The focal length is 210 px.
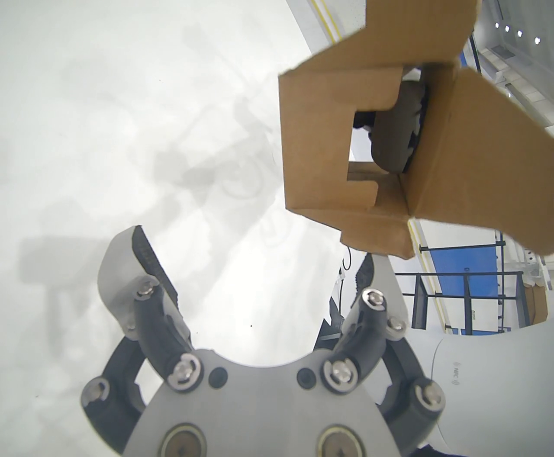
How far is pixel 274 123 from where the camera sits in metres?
0.365

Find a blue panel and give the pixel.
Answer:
(450, 262)

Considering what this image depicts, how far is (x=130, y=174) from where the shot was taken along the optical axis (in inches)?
7.75

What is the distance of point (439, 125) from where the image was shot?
0.293ft

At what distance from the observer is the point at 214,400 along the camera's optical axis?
1.98 inches

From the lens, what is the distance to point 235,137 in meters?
0.298

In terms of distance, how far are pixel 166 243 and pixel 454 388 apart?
49.4 cm

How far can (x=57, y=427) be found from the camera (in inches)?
5.21

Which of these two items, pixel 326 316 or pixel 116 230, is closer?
pixel 116 230

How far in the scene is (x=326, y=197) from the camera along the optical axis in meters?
0.136

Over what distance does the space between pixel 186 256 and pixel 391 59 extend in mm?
226

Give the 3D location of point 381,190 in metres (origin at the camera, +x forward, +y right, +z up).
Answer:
(0.142, 0.081, 0.029)

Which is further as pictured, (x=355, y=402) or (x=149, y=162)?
(x=149, y=162)

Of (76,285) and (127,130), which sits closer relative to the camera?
(76,285)

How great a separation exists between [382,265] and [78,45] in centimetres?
30.9

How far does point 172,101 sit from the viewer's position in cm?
23.5

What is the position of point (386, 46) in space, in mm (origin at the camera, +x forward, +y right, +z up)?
(75, 48, 72)

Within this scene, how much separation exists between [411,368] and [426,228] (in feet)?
13.097
